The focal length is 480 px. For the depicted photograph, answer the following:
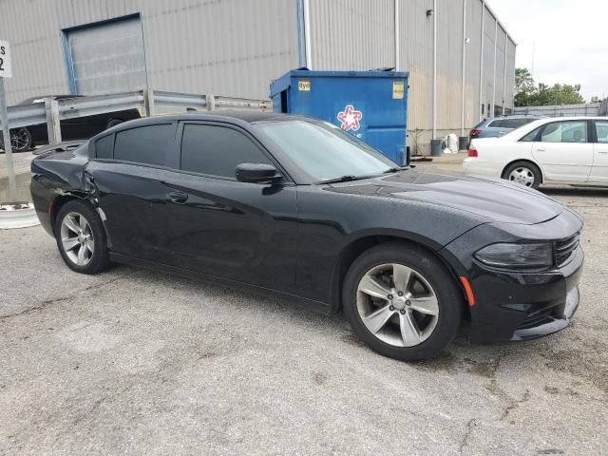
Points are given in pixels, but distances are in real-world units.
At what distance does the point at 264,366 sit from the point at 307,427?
63 centimetres

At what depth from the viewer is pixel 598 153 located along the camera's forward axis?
7930mm

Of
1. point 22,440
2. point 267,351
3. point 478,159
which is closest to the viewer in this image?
point 22,440

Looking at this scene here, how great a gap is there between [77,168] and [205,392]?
2834 millimetres

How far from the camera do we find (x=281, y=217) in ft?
10.3

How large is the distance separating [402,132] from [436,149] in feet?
46.7

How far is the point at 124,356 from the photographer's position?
9.66 feet

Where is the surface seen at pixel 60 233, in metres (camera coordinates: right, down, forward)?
(-2.38, 0.05, 4.65)

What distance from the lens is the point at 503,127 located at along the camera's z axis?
14430mm

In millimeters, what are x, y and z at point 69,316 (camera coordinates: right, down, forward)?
(-1756, 666, 3578)

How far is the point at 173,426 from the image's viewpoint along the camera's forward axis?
7.36 ft

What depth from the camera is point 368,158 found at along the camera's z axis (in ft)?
12.6

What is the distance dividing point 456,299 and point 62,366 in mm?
2317

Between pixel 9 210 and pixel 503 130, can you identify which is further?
pixel 503 130

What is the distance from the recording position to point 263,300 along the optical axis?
3822 millimetres

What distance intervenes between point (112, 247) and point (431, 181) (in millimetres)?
2788

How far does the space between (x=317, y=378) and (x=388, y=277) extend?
2.36ft

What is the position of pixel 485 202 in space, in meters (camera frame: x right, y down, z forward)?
(1.07, -0.15, 2.80)

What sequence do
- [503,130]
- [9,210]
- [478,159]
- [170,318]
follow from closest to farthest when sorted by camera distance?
[170,318] < [9,210] < [478,159] < [503,130]

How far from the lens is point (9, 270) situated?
15.7 feet

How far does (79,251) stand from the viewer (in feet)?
15.0

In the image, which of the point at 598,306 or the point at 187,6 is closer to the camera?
the point at 598,306

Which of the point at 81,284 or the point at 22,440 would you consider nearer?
the point at 22,440
